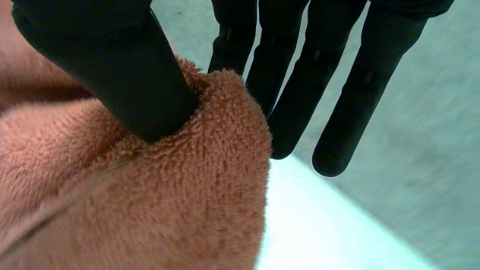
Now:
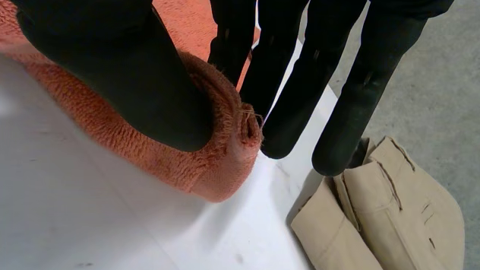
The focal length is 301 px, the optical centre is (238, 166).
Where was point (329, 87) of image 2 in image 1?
[368, 217]
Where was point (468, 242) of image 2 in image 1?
out of view
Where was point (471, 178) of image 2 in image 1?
out of view
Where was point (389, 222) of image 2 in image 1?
out of view
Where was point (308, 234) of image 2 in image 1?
out of view
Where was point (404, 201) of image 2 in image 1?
out of view
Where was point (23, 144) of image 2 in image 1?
out of view
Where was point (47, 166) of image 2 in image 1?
out of view
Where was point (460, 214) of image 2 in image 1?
out of view
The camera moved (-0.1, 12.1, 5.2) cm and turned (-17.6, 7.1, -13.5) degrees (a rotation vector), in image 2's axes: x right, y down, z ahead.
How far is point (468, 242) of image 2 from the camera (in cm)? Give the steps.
In image 1: out of view, so can't triangulate
Estimated depth ≈ 62.6 cm
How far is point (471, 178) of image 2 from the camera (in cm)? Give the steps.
In image 1: out of view, so can't triangulate
Estimated depth ≈ 57.3 cm
